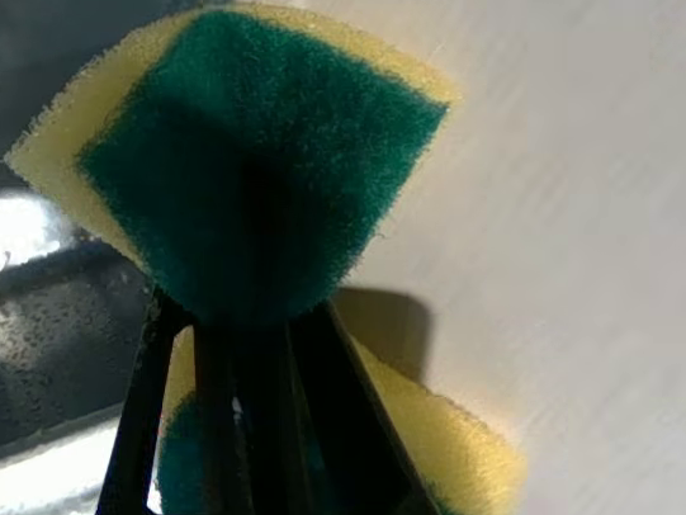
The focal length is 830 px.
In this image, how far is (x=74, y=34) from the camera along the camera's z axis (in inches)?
17.68

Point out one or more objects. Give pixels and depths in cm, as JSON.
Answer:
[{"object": "green-and-yellow sponge", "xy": [239, 159], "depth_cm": 10.8}]

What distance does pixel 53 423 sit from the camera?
269mm

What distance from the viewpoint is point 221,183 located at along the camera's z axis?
0.354 feet

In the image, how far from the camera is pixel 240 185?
0.354ft

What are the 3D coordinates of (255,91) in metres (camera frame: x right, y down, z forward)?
(-0.012, -0.021, 0.108)

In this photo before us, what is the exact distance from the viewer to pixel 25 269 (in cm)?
44.7

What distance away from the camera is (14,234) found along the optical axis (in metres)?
0.442

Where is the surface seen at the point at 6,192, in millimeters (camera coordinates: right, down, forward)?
(-187, -38, 439)

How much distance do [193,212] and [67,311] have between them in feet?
1.163

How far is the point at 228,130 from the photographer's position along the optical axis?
0.108 metres

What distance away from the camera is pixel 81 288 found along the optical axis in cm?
44.8
